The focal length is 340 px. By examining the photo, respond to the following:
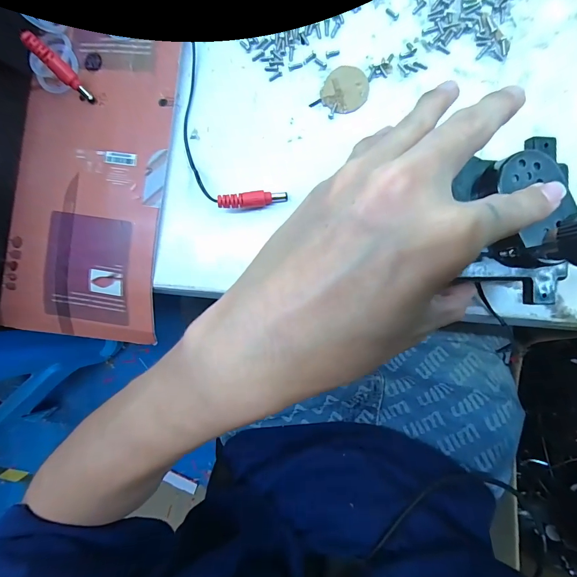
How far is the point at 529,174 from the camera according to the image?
15.4cm

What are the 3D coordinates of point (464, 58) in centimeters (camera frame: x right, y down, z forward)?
(10.7, -14.0, 20.5)

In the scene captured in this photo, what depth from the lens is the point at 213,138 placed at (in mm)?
229

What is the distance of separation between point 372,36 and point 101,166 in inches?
7.88

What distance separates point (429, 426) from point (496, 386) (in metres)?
0.091

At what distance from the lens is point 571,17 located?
0.191m

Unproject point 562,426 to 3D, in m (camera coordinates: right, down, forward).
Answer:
(0.476, 0.240, 0.584)

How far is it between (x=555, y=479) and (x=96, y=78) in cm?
84.2

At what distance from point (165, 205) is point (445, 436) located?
0.373 metres

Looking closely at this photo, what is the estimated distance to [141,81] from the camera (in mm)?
230

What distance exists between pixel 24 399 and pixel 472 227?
45.88 inches

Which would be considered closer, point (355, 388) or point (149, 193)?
point (149, 193)

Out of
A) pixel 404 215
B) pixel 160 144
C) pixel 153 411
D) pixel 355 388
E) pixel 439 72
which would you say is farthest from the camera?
pixel 355 388

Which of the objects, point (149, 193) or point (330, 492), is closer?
point (149, 193)

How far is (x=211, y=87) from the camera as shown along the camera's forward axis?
22.9 centimetres

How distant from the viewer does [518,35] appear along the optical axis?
197mm

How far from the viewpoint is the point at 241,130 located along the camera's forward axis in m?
0.226

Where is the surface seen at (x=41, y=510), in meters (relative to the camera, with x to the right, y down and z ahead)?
(-0.150, 0.135, 0.203)

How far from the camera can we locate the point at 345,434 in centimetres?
37.8

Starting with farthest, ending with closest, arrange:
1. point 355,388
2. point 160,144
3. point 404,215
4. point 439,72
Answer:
point 355,388 > point 160,144 > point 439,72 > point 404,215

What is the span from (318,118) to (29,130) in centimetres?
20.6

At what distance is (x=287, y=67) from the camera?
22.1 centimetres

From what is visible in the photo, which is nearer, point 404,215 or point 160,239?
point 404,215
